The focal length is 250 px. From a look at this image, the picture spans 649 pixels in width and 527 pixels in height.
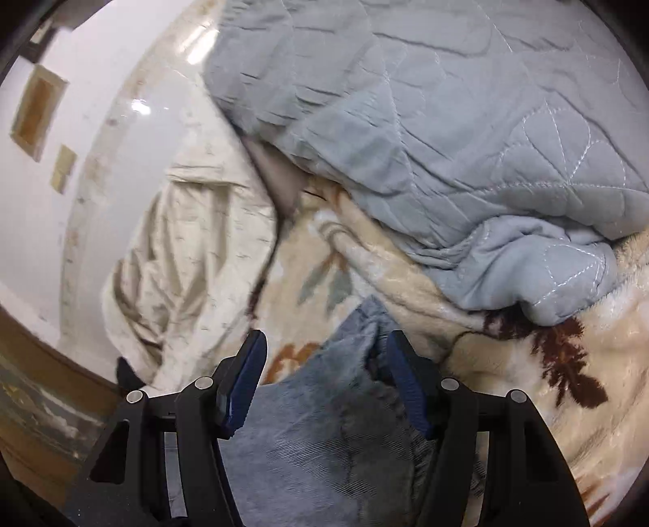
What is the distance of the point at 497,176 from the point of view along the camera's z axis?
0.09 metres

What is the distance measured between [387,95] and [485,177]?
0.252 feet

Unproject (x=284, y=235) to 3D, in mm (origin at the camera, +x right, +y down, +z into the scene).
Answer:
(-52, -48, 341)

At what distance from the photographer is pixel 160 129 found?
494 mm

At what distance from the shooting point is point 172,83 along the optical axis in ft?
1.41

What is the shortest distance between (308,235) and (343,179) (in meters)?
0.15

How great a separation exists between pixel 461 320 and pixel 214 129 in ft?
1.25

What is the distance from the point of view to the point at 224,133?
0.30 m

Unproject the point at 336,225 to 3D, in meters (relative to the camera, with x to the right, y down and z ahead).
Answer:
(0.014, -0.043, 0.236)

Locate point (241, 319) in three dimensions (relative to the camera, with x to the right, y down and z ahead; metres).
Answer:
(-0.119, 0.073, 0.351)

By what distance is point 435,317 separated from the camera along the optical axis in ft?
0.43

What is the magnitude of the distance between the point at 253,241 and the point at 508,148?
325mm

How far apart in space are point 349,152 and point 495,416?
165 millimetres

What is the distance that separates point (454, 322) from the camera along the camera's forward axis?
0.12 metres

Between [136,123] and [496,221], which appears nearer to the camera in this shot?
[496,221]

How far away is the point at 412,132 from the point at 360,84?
57 millimetres

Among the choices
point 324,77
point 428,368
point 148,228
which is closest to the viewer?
point 428,368

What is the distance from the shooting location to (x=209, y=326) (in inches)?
14.58

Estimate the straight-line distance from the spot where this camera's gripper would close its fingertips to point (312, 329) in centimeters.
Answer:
10.4

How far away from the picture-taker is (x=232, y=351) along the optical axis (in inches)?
13.21

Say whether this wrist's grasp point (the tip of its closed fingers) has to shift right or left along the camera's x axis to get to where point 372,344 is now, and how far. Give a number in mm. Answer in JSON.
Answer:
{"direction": "right", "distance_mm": 33}

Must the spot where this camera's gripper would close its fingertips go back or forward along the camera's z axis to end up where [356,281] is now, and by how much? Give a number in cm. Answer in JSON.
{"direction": "forward", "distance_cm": 7.7}

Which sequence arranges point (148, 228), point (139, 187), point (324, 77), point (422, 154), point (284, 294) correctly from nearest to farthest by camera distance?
point (422, 154), point (324, 77), point (284, 294), point (148, 228), point (139, 187)

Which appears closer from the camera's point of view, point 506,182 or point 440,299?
point 506,182

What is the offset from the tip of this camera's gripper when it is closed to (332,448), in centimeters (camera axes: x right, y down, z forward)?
(0.6, 8.1, 0.4)

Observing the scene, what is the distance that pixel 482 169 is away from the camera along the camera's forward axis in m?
0.09

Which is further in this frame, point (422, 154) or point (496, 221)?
point (422, 154)
